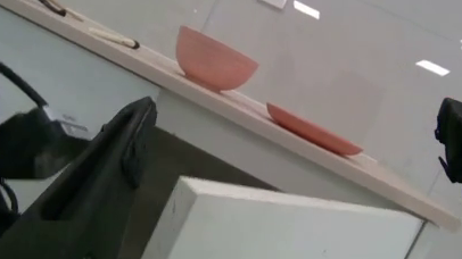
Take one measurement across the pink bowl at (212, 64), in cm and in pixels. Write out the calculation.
Physical size ≈ 12.2 cm
Endpoints: (177, 47), (245, 80)
Size in the image = √((245 − 177)² + (80 − 47)²) = 76 px
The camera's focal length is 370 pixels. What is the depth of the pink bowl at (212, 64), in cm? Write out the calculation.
Distance = focal length × physical size / size in the image = 370 × 12.2 / 76 = 59.4 cm
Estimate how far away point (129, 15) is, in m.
1.14
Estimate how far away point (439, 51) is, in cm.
102.9
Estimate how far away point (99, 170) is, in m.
0.09
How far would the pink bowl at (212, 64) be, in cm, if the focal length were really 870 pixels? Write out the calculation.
Distance = focal length × physical size / size in the image = 870 × 12.2 / 76 = 139.7 cm
